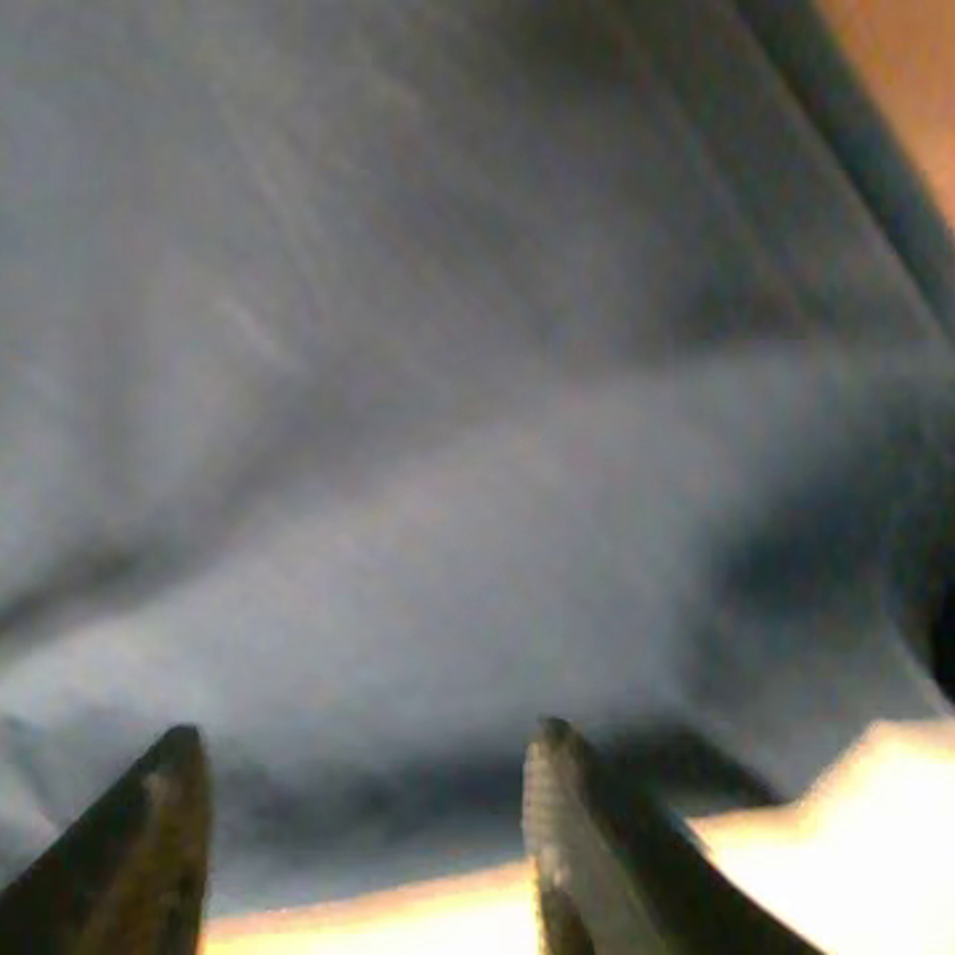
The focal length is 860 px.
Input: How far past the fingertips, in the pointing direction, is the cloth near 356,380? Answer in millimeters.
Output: 88 mm
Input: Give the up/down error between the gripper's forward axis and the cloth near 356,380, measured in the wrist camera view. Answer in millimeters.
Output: up: 18 mm
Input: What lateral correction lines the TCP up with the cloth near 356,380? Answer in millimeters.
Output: left: 2 mm
